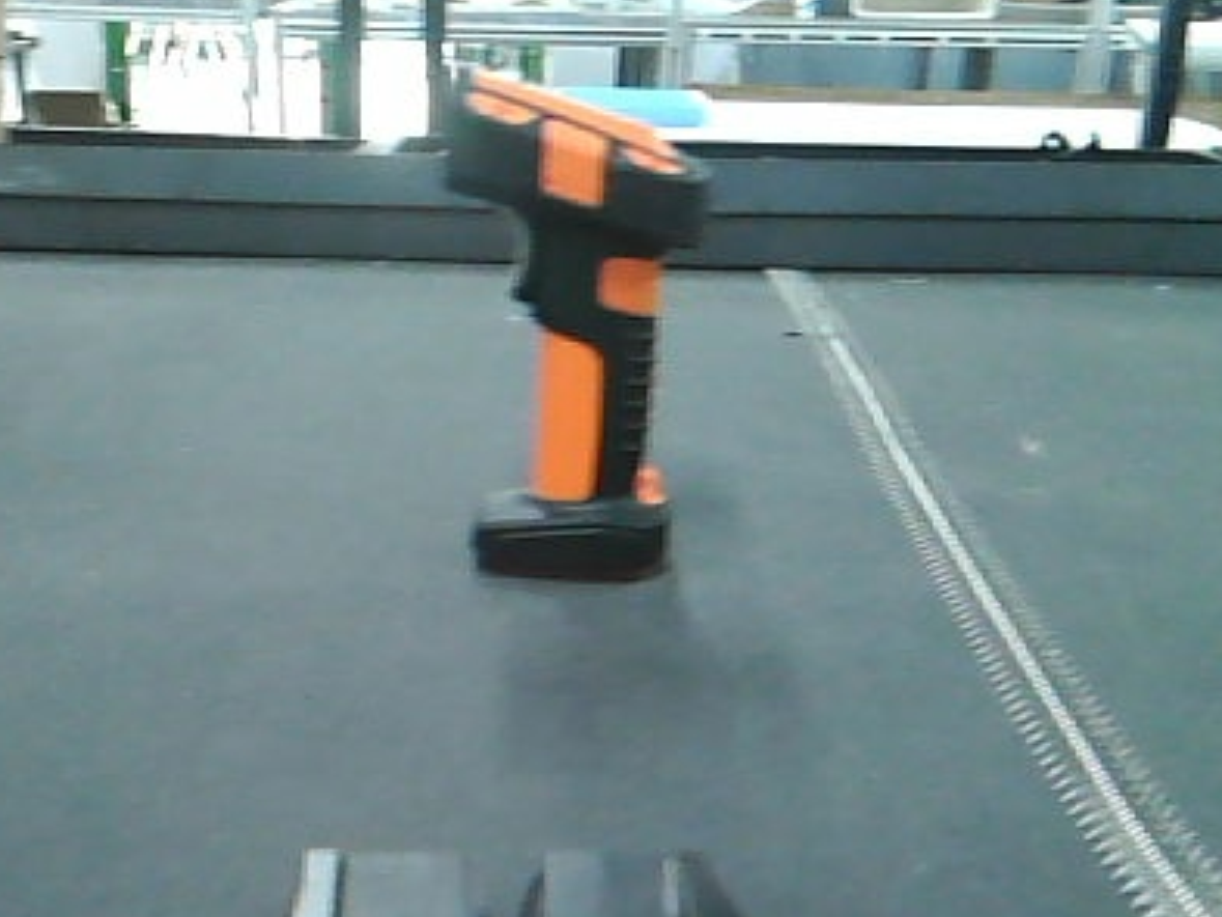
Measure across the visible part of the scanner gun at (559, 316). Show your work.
Real size: about 17.0 cm
Endpoints: (531, 580), (583, 105)
Apparent size = sqrt((583 - 531)^2 + (580 - 105)^2) = 478 px
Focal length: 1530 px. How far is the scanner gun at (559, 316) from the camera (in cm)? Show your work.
Distance from the camera = focal length * real size / apparent size = 1530 * 17.0 / 478 = 54.4 cm
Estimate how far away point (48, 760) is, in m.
0.44
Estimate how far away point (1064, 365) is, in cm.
91.2
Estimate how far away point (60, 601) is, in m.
0.56
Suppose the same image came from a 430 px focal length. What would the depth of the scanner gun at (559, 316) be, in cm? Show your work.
Distance from the camera = focal length * real size / apparent size = 430 * 17.0 / 478 = 15.3 cm
